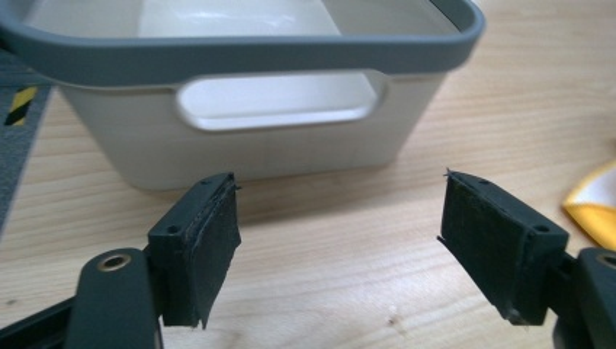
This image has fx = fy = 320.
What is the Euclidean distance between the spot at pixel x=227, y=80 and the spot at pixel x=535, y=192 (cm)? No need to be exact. about 23 centimeters
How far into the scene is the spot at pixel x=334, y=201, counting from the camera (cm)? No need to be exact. about 18 centimeters
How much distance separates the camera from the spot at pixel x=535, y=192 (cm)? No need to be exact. about 20 centimeters
